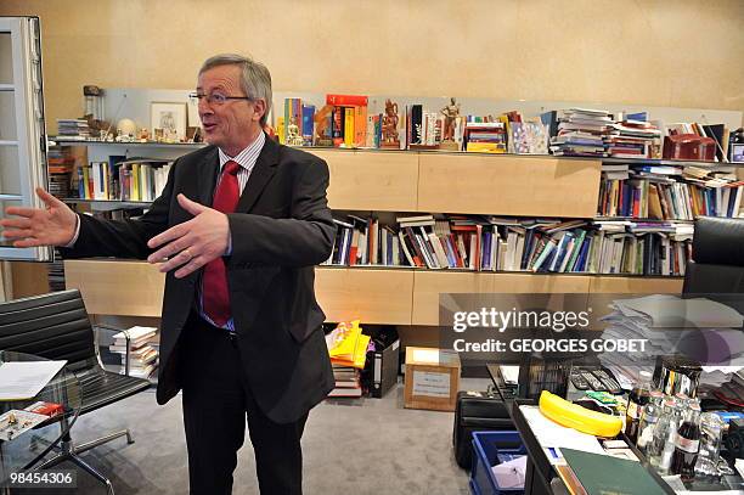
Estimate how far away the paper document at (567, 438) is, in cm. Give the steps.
Opposite edges: (517, 406), (606, 453)
Actual size ≈ 27.6 cm
Size in the image = sqrt((606 - 517)^2 + (453 - 406)^2) = 101 px
Focal length ≈ 470 px
Distance = focal length * actual size / size in the image = 470 * 27.6 / 101 = 128.4 cm
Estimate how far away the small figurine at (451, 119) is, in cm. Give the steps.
Opposite edges: (451, 97), (451, 142)
Actual size ≈ 29.9 cm
Size in the image = 142 - 97 = 45 px
Distance = focal length * actual size / size in the image = 470 * 29.9 / 45 = 312.3 cm
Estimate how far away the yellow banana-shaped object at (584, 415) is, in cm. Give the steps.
Opposite edges: (538, 402), (621, 431)
Actual size ≈ 25.0 cm
Size in the image = sqrt((621 - 538)^2 + (431 - 402)^2) = 88 px
Distance = focal length * actual size / size in the image = 470 * 25.0 / 88 = 133.5 cm
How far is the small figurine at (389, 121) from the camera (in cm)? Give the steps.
Opposite edges: (392, 100), (389, 148)
Actual size ≈ 32.2 cm
Size in the image = sqrt((392 - 389)^2 + (148 - 100)^2) = 48 px
Distance = focal length * actual size / size in the image = 470 * 32.2 / 48 = 315.3 cm
